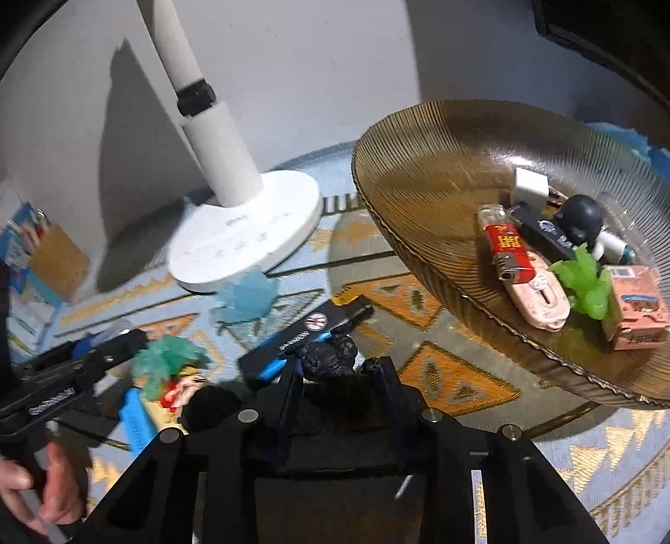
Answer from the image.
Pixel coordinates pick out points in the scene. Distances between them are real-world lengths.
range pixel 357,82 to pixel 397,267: 207 millimetres
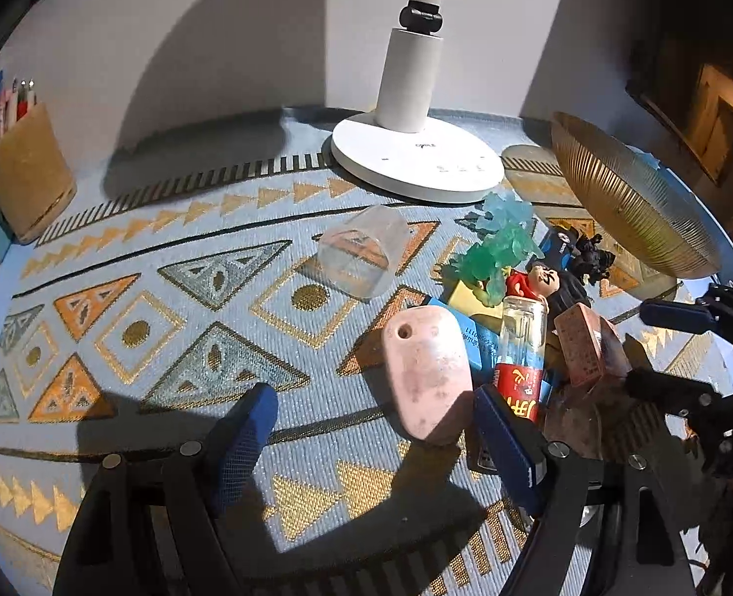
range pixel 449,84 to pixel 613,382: 344 millimetres
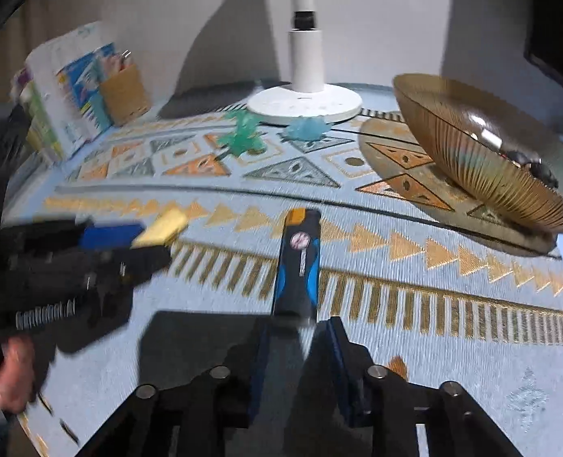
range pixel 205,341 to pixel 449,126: 197 millimetres
